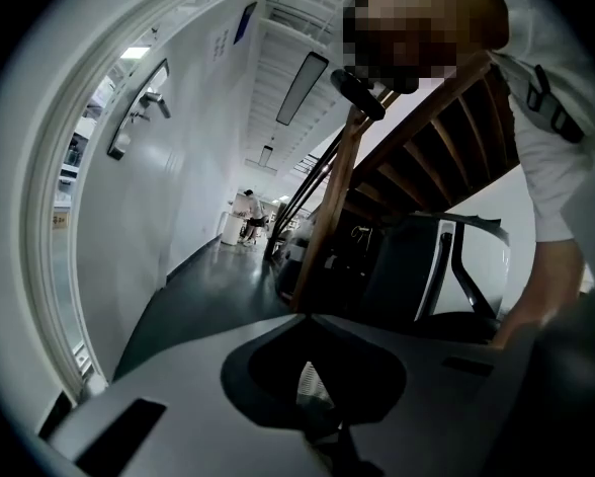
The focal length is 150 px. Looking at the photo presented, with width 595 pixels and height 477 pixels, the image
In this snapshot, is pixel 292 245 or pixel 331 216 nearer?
pixel 331 216

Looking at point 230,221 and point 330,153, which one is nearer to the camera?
point 330,153

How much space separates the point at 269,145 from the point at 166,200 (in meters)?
3.296

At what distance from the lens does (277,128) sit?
2556mm

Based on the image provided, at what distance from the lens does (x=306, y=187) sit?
2.146 metres

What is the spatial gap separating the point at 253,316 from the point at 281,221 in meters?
1.969

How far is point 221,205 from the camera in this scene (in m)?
3.021

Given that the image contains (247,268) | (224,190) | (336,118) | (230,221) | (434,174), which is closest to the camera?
(434,174)

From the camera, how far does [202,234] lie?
2146 millimetres

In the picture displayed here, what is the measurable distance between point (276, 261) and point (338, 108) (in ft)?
8.398

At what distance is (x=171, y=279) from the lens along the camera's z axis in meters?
1.201

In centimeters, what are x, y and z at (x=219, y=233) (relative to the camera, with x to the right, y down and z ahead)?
(-207.9, -14.0, 382.1)

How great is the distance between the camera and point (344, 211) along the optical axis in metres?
1.615

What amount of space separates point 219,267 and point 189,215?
35.35 inches

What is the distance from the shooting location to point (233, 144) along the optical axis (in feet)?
6.940

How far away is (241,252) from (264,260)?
56.7cm

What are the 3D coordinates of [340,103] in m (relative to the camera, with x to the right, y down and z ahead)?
(0.526, -1.717, 1.535)

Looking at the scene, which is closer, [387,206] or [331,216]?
[331,216]

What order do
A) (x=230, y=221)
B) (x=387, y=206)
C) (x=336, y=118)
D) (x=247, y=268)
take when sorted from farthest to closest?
1. (x=230, y=221)
2. (x=247, y=268)
3. (x=336, y=118)
4. (x=387, y=206)

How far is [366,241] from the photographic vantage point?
1507mm

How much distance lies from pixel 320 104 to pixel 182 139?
76.04 inches

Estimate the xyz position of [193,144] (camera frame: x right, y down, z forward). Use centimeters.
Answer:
(-72.6, -65.8, 86.1)

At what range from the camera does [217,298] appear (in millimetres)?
1259
